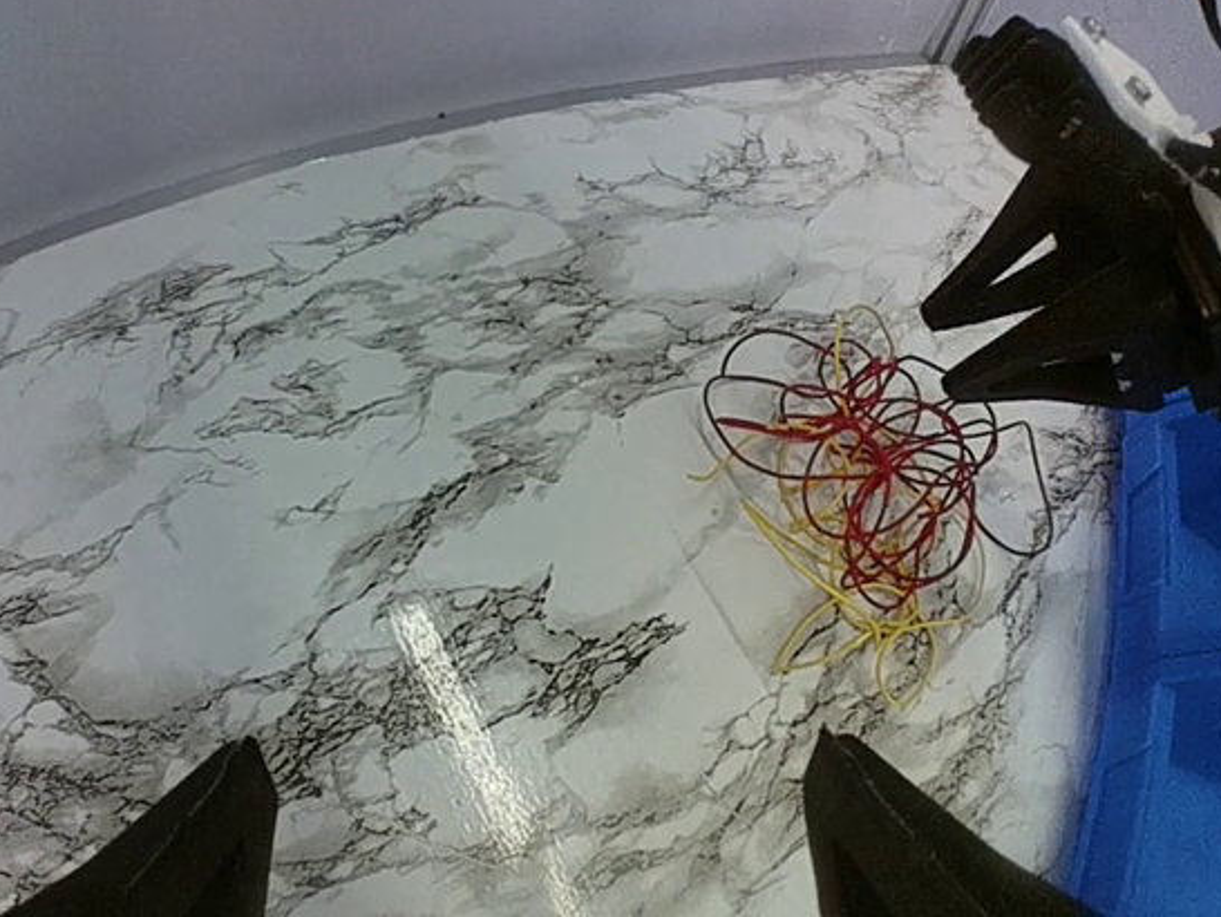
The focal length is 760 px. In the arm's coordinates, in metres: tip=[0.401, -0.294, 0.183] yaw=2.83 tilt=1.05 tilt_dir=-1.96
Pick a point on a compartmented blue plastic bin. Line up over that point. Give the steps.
Compartmented blue plastic bin: at (1157, 669)
Going straight down, the gripper lands at: (476, 832)
Error right in the picture: about 0.281 m
Error up in the picture: about 0.025 m
Picture right, in the arm's axes = (cos(yaw), sin(yaw)) = (cos(2.83), sin(2.83)) = (-0.952, 0.307)
Picture up, in the arm's axes = (-sin(yaw), cos(yaw)) = (-0.307, -0.952)
Move = error right * picture right + error up * picture up = 0.281 * (-0.952, 0.307) + 0.025 * (-0.307, -0.952) = (-0.275, 0.062) m
Goal = tip + move = (0.401, -0.294) + (-0.275, 0.062) = (0.126, -0.232) m
Distance to move = sqrt((-0.275)^2 + 0.062^2) = 0.282 m
Lined up before the move (within 0.02 m)? 0.282 >= 0.02, so no
